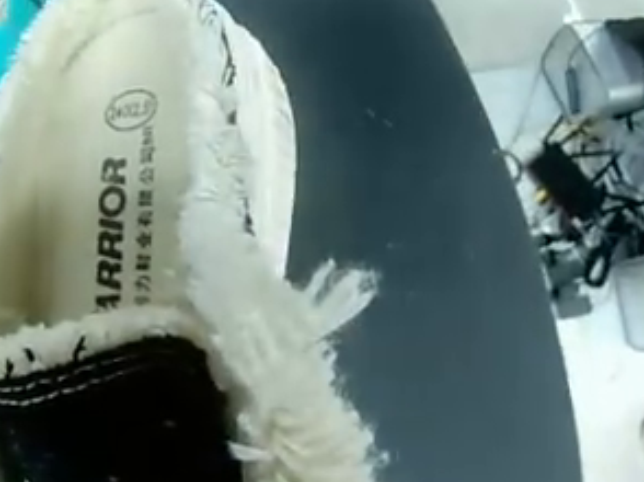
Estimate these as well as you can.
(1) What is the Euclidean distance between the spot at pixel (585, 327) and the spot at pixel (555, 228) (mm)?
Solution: Approximately 282 mm.
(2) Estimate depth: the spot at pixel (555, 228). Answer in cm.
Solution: Looks like 101.0 cm.
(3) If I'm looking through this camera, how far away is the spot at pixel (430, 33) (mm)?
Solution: Maybe 430 mm.
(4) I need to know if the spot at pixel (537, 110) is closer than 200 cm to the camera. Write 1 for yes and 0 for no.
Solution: 1
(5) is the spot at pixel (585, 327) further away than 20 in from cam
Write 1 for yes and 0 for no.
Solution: 1
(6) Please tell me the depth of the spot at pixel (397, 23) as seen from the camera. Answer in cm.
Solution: It's 43.3 cm away.
